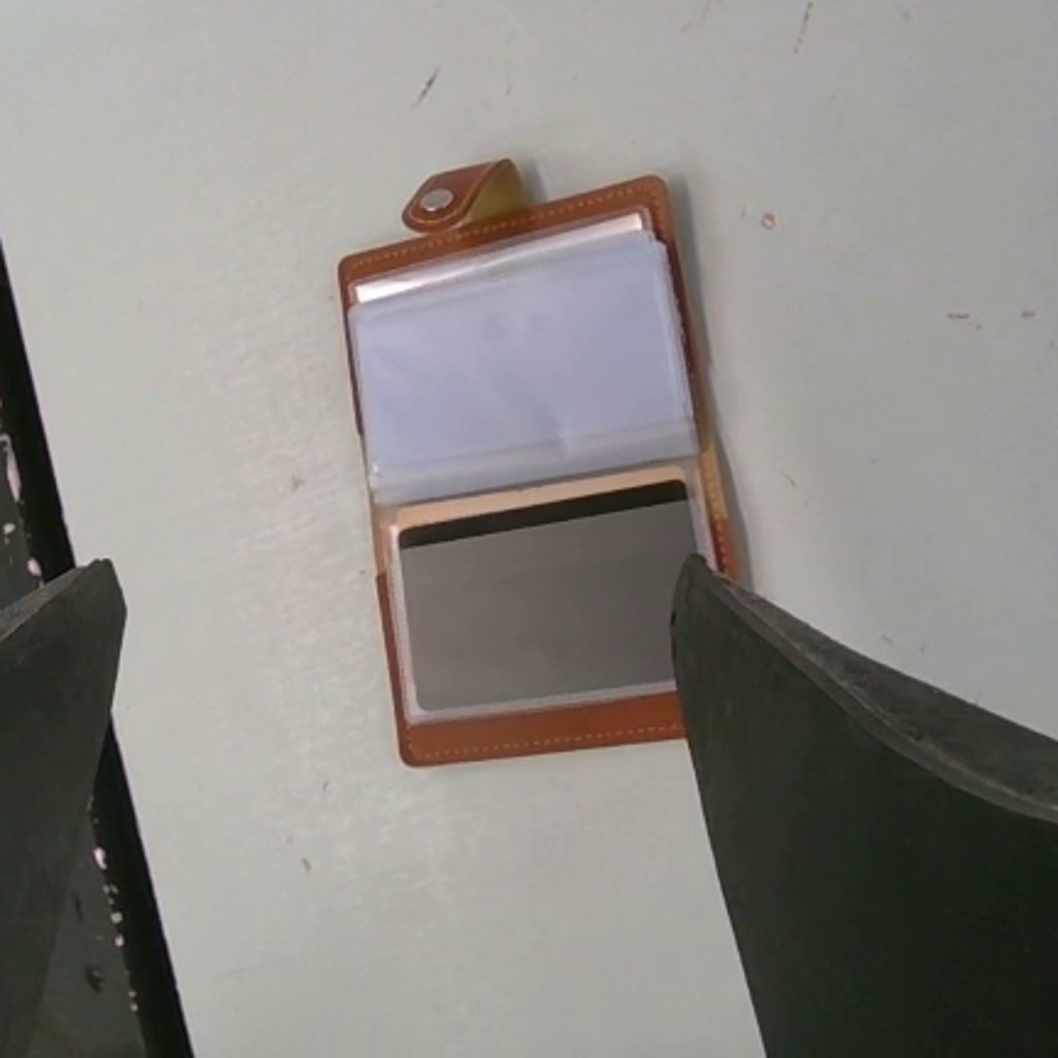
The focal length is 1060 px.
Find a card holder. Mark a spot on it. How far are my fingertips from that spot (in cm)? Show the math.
Where the fingertips would meet: pixel (392, 590), depth ~ 14.9 cm
Card holder: pixel (527, 383), depth ~ 30.6 cm
Ahead = object depth - fingertip depth = 30.6 - 14.9 = 15.7 cm
Right of the fingertips ~ 3.8 cm
Down from the fingertips ~ -4.2 cm
Distance = sqrt(ahead**2 + right**2 + down**2) = sqrt(15.7**2 + 3.8**2 + (-4.2)**2) = 16.7 cm
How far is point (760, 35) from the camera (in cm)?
30.5
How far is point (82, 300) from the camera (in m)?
0.374
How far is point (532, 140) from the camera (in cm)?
32.5
